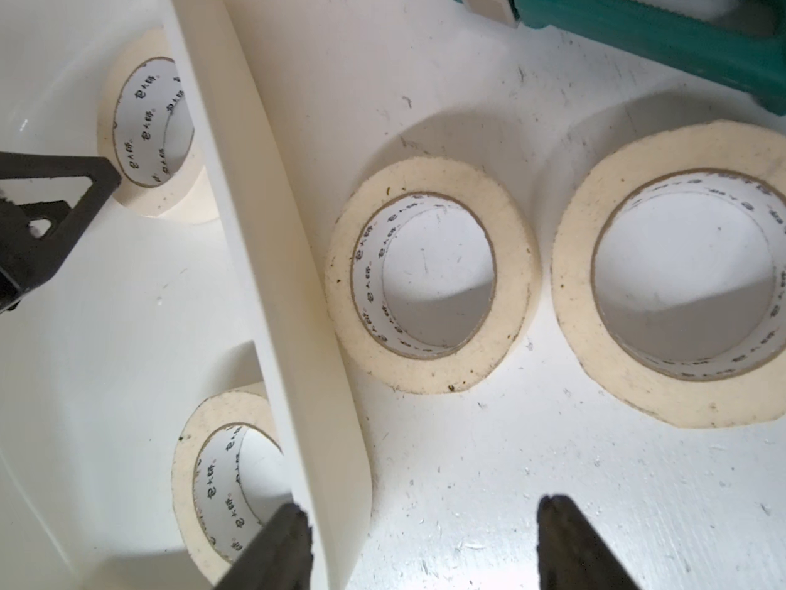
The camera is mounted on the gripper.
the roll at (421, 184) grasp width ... 0.112 metres.
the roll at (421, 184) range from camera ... 0.216 metres.
